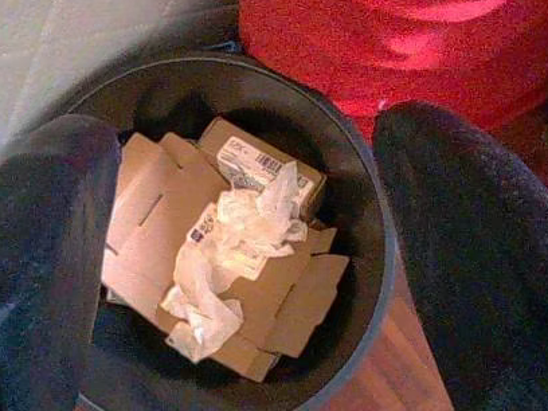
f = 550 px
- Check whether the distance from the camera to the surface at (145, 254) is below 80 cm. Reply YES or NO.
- YES
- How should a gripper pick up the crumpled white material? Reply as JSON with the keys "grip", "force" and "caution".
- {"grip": "pinch a bunched-up part from above", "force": "light", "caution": "it is thin and may tear, so lift it slowly"}
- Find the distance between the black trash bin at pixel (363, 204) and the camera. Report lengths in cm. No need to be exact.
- 42 cm
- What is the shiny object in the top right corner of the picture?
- It is a bright red object with a smooth, glossy surface, only partly in view.
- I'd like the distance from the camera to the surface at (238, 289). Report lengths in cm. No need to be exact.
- 46 cm
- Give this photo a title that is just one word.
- Discarded
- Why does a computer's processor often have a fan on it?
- The fan blows away the heat the processor makes, so it doesn't get too hot and slow down or fail.
